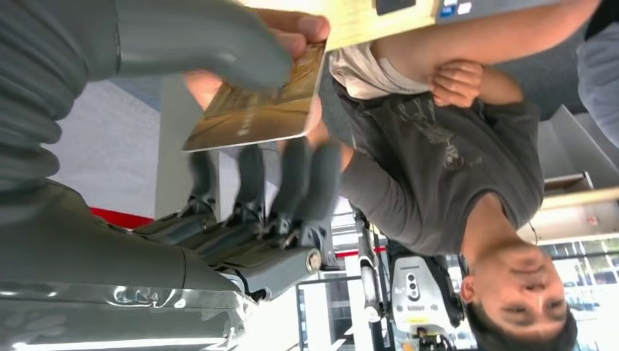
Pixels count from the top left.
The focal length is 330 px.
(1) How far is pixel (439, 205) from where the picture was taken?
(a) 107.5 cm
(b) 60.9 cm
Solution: (b)
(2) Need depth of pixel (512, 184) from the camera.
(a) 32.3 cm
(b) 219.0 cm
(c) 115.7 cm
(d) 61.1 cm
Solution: (d)
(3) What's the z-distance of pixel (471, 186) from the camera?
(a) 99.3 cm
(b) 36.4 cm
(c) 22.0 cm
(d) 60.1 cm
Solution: (d)
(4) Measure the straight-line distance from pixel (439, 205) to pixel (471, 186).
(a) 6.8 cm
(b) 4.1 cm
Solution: (a)
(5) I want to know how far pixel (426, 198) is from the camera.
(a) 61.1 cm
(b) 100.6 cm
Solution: (a)
